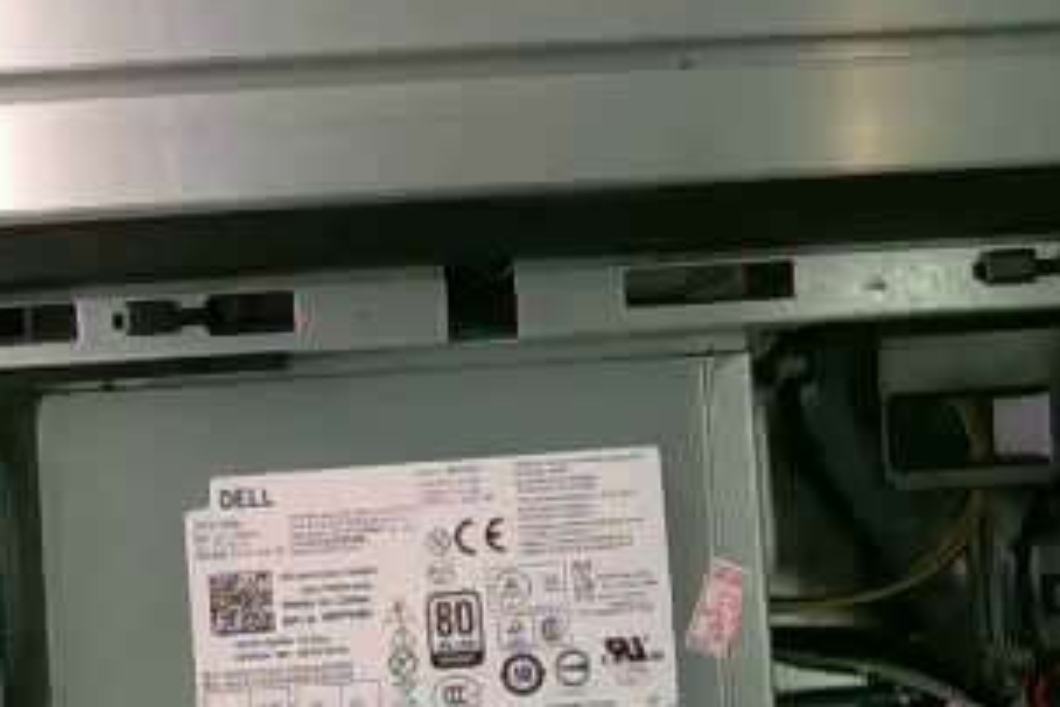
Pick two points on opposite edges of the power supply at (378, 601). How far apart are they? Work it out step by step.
True size ≈ 11.5 cm
Endpoints: (45, 624), (760, 576)
Size in the image = √((760 - 45)² + (624 - 576)²) = 717 px
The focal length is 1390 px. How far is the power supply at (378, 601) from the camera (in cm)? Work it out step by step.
Depth = focal length · true size / size in the image = 1390 · 11.5 / 717 = 22.3 cm
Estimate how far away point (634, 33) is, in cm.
38.5
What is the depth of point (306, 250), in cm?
21.2
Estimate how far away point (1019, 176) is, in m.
0.21
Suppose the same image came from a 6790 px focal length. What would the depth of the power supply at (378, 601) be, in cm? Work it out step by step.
Depth = focal length · true size / size in the image = 6790 · 11.5 / 717 = 108.9 cm
